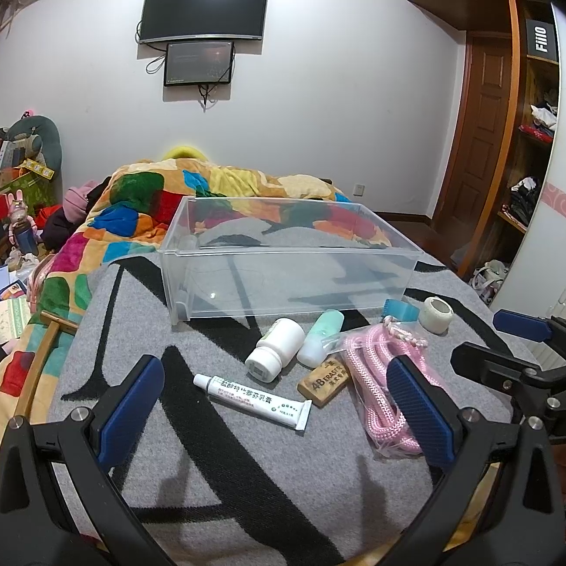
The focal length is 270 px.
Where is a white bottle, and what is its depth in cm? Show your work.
Pixel: (283, 338)
Opposite edges: (253, 375), (297, 323)
Apparent size = √((297 - 253)² + (375 - 323)²) = 68 px
Physical size ≈ 5.4 cm
Depth = focal length × physical size / apparent size = 270 × 5.4 / 68 = 21.4 cm
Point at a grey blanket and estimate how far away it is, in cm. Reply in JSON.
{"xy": [225, 486], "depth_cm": 12.3}
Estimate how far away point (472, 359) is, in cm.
10.9
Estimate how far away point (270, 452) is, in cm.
14.6
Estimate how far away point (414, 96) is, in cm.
153.2
